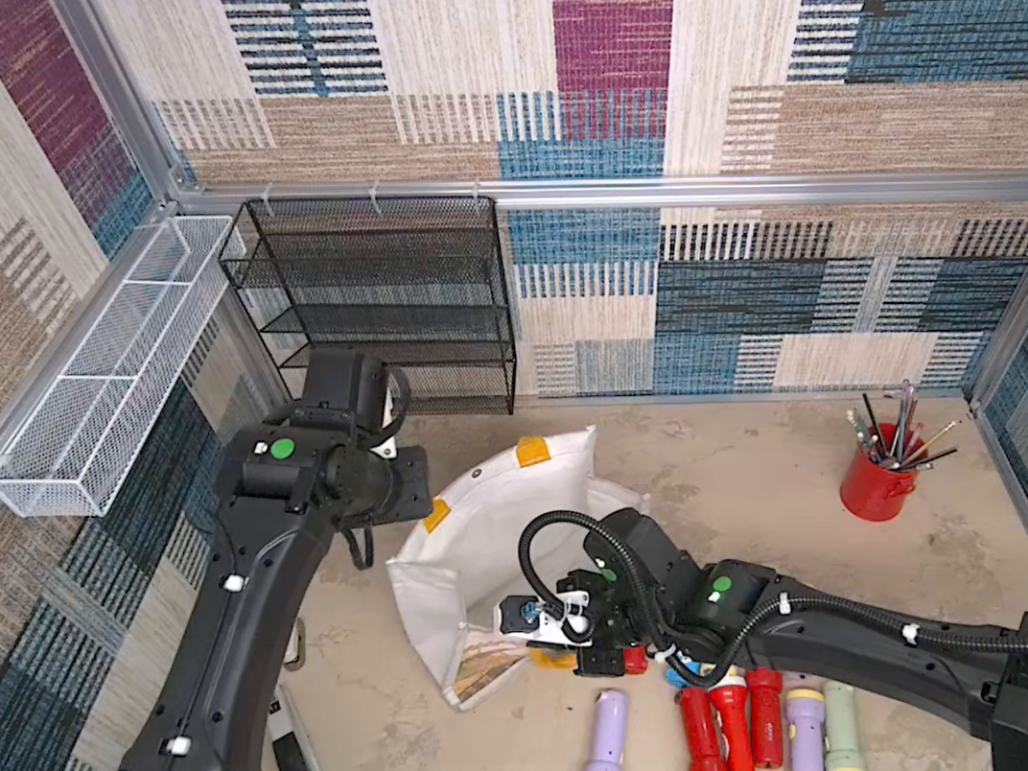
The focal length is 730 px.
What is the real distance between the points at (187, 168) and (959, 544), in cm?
116.3
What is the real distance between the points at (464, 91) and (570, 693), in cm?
74.4
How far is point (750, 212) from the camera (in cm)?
101.4
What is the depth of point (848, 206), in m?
1.007
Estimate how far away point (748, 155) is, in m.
0.947
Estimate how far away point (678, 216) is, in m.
1.014
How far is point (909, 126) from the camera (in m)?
0.914
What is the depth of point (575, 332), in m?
1.171
